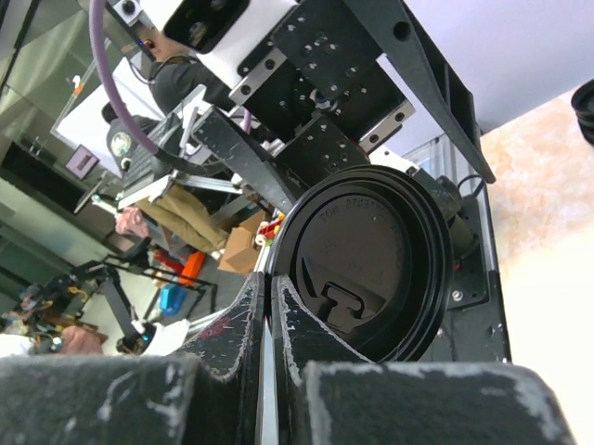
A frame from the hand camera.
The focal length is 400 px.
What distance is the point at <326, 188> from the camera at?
about 15.3 cm
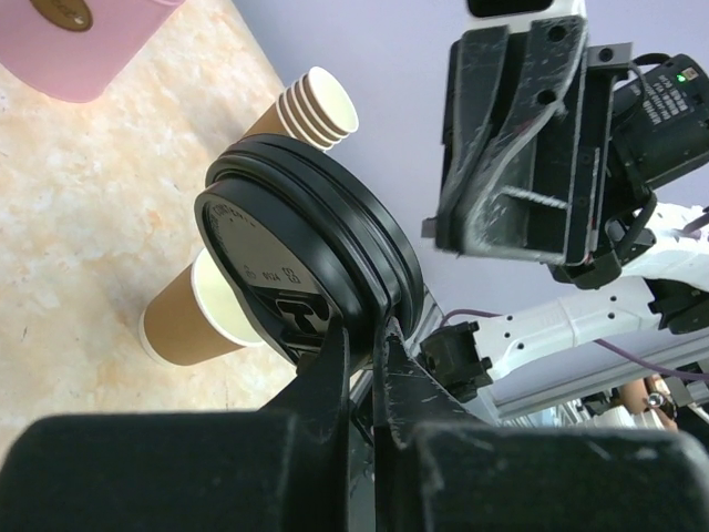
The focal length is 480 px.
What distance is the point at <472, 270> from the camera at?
about 88.5 cm
